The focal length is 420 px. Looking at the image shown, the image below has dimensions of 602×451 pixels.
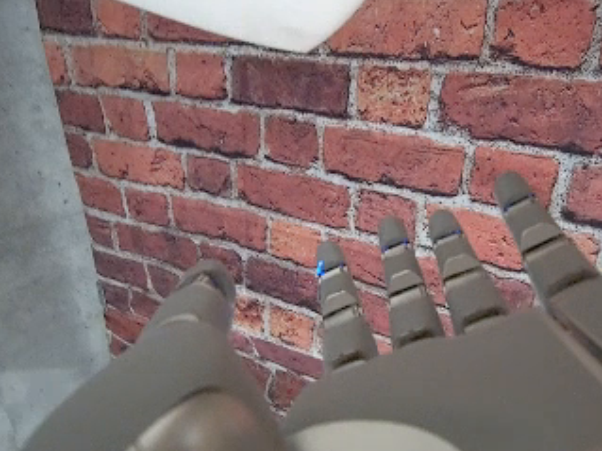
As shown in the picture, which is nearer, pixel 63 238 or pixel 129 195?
pixel 129 195

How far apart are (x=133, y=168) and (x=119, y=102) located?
0.321 ft

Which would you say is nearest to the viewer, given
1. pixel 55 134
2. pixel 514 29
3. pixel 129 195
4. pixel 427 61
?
pixel 514 29

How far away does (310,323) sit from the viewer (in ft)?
2.133

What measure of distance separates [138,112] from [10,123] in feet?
0.914

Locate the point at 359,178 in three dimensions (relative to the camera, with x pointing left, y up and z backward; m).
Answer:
(-0.076, 0.054, -0.526)

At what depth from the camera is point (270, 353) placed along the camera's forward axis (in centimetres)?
72.2

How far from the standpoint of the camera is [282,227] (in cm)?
61.9

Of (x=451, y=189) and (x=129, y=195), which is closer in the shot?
(x=451, y=189)

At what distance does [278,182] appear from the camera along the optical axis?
0.597 m

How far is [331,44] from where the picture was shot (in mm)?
494

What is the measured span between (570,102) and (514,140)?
59 mm

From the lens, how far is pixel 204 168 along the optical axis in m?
0.664

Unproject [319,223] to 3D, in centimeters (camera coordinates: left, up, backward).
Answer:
(-2.9, 0.2, -58.0)

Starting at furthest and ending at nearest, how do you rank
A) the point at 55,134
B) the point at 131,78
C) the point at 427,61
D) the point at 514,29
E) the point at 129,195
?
the point at 55,134 → the point at 129,195 → the point at 131,78 → the point at 427,61 → the point at 514,29

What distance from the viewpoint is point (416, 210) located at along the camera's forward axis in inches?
19.57

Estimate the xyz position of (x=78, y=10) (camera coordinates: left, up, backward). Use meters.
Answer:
(0.323, 0.292, -0.682)

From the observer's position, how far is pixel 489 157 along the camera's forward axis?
1.422ft

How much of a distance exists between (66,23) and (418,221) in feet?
1.973

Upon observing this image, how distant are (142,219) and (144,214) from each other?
0.012m

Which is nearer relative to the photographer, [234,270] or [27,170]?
[234,270]

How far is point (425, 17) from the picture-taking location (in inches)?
16.93

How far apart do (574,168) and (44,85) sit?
88.2cm
